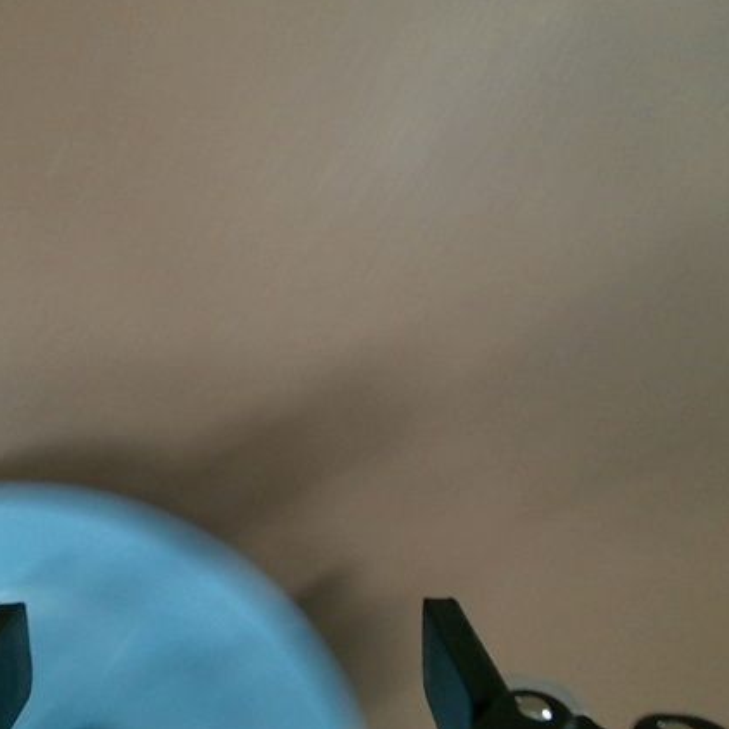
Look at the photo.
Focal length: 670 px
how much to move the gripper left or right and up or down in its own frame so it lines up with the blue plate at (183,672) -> Left: 1.5 centimetres, down: 3.7 centimetres.
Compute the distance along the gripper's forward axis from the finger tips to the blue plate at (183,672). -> 3.5 centimetres.
